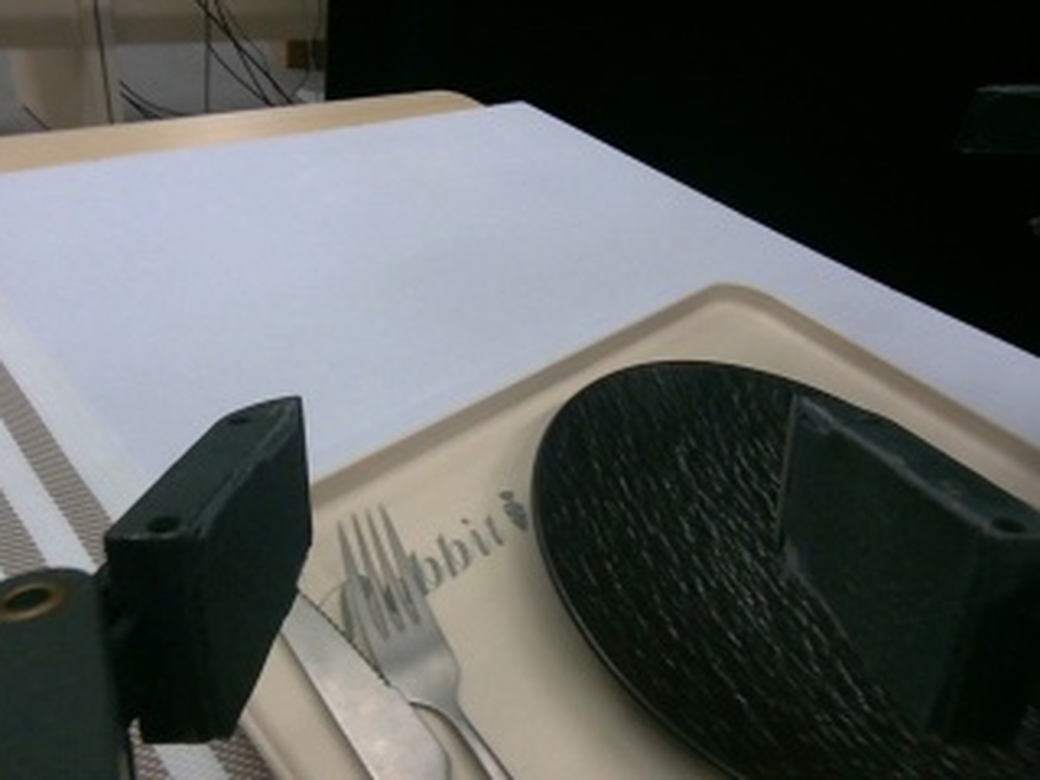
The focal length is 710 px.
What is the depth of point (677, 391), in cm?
33.1
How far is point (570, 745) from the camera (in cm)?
21.4
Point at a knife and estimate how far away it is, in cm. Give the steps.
Position in the image: (394, 742)
Opposite edges: (332, 714), (379, 680)
Size in the image = √((379 - 332)² + (714 - 680)²) = 58 px
True size ≈ 1.7 cm
Depth = focal length × true size / size in the image = 710 × 1.7 / 58 = 20.8 cm
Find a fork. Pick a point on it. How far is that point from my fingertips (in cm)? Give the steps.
Where the fingertips would meet: pixel (551, 430), depth ≈ 11.2 cm
Fork: pixel (385, 589), depth ≈ 24.1 cm
Ahead = object depth - fingertip depth = 24.1 - 11.2 = 12.9 cm
Right of the fingertips ≈ -4.5 cm
Down from the fingertips ≈ 6.2 cm
Straight-line distance = √(ahead² + right² + down²) = √(12.9² + (-4.5)² + 6.2²) = 15.0 cm
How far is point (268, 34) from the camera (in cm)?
165.8
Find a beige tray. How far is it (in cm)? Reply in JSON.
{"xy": [567, 726], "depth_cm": 21.8}
